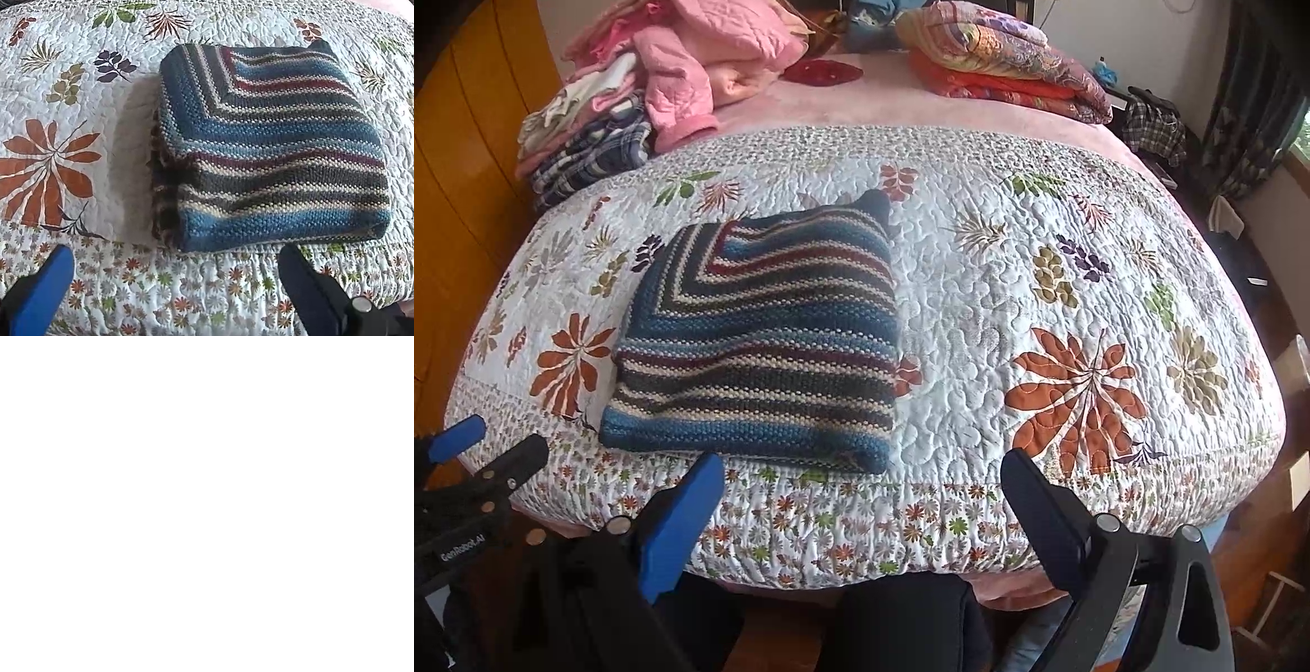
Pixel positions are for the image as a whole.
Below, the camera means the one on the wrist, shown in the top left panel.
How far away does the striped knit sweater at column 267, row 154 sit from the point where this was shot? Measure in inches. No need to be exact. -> Roughly 11 in.
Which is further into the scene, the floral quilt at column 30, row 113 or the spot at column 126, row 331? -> The floral quilt at column 30, row 113 sits farther back.
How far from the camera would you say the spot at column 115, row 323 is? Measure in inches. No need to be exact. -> 9 in, roughly.
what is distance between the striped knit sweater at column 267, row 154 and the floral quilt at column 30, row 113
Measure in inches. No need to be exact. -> Straight line: 13 in.
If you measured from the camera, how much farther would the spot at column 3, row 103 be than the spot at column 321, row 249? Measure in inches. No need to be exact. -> The spot at column 3, row 103 is 3 in farther back.
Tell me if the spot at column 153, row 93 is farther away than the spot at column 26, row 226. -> yep
